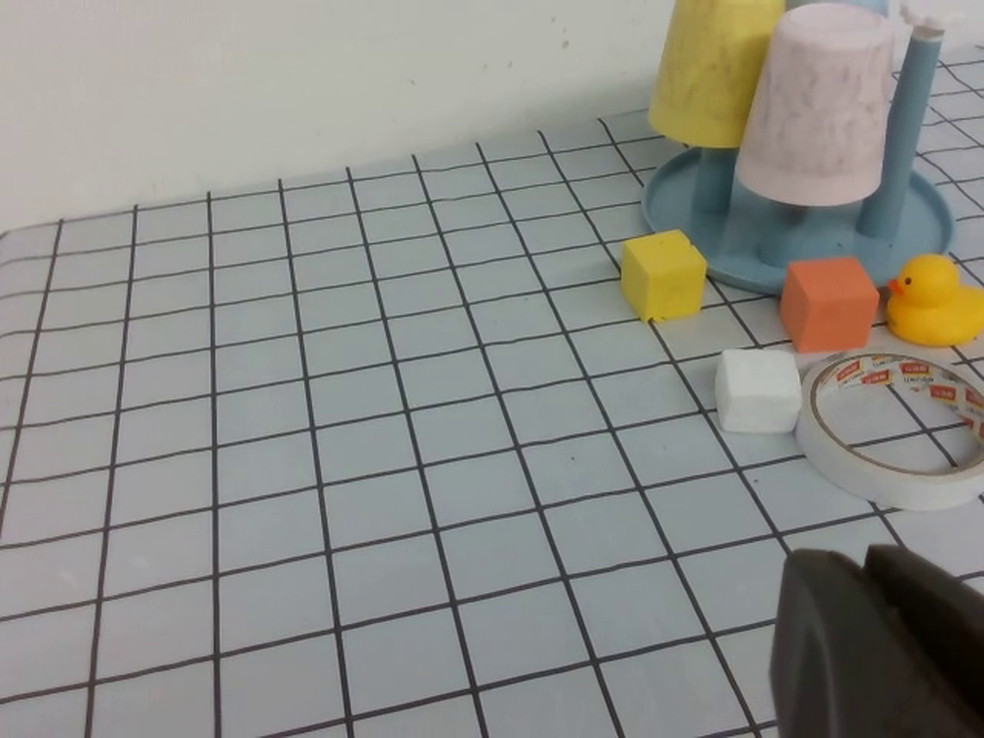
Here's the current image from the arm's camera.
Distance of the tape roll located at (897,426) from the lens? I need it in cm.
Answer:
Around 45.4 cm
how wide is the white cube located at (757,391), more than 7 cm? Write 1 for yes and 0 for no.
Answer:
0
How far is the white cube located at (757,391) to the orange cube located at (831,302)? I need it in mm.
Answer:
Around 76 mm
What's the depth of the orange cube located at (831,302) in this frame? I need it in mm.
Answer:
Around 475 mm
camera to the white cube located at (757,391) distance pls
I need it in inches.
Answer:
Around 17.2 in
